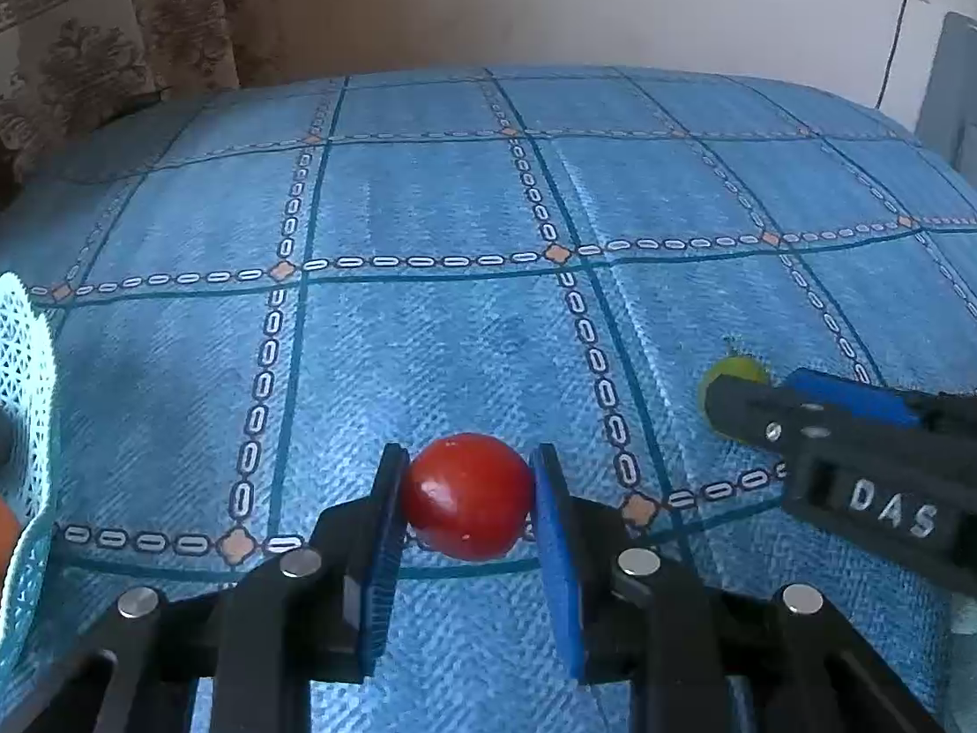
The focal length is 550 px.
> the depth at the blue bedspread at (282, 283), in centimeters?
Depth: 23.0 cm.
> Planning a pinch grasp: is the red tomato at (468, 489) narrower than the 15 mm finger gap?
No.
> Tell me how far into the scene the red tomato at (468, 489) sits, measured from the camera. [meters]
It's 0.105 m away.
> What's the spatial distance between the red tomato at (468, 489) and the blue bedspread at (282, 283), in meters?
~0.158 m
